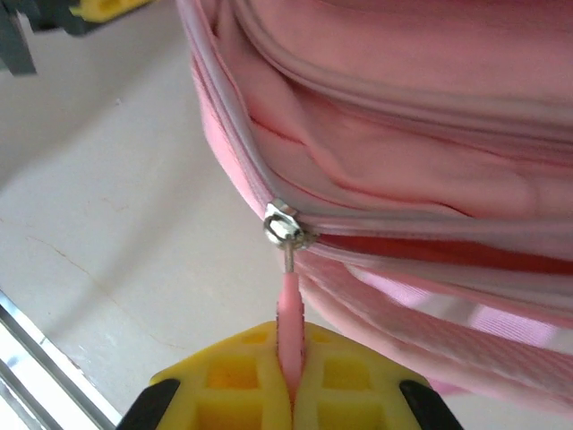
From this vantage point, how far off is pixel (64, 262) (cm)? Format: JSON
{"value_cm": 24.3}
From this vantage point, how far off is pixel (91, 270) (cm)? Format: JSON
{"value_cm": 23.6}
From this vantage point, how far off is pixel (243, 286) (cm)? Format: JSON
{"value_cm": 20.6}
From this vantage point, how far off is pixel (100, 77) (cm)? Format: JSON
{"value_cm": 24.6}
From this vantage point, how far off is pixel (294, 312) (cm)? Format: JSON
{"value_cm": 7.9}
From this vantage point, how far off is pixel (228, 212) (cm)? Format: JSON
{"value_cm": 21.2}
